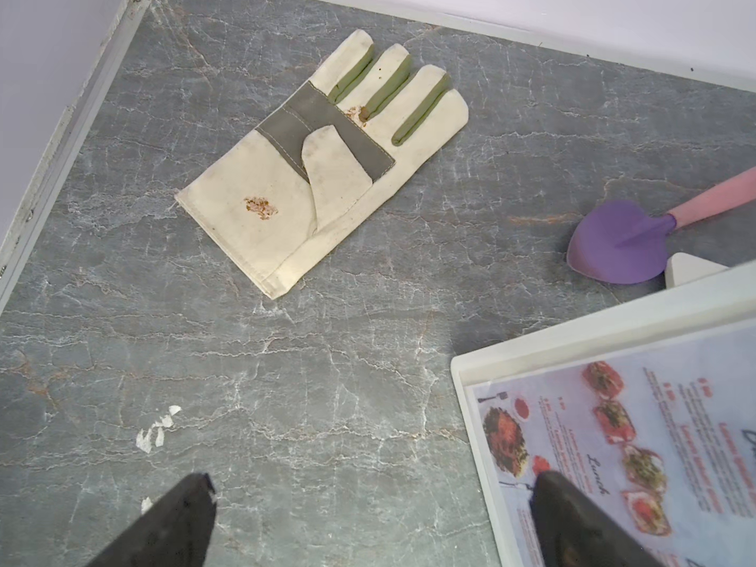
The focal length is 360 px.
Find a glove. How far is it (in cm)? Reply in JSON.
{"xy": [329, 156], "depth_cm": 32.6}
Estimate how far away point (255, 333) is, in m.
0.29
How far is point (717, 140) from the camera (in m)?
0.35
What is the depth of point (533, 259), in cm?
31.6
